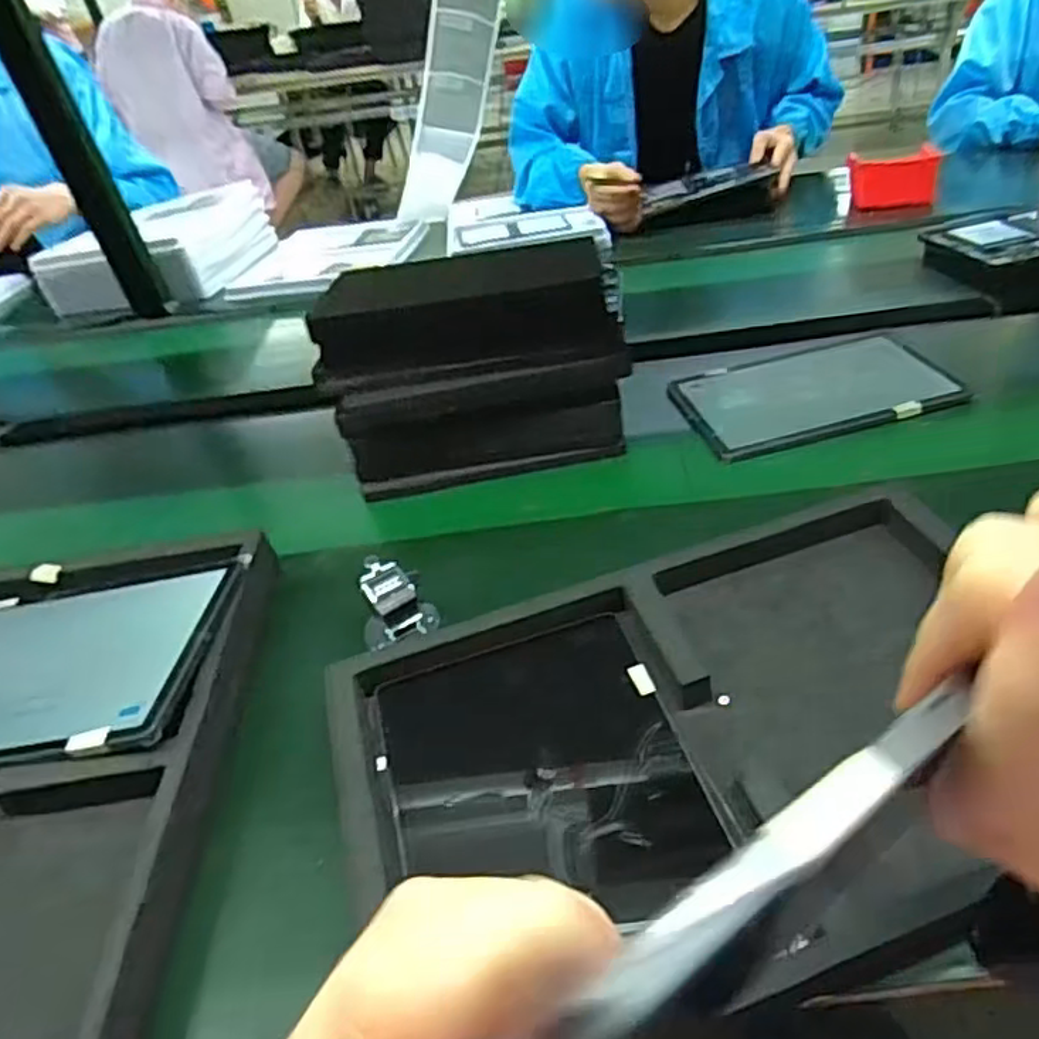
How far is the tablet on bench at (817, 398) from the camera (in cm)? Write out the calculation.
Opposite edges: (688, 423), (938, 367)
Real size: about 25.8 cm
Size in pixels = sqrt((938 - 688)^2 + (423 - 367)^2) = 256 px
Focal length: about 790 px
Depth = focal length * real size / size in pixels = 790 * 25.8 / 256 = 79.6 cm
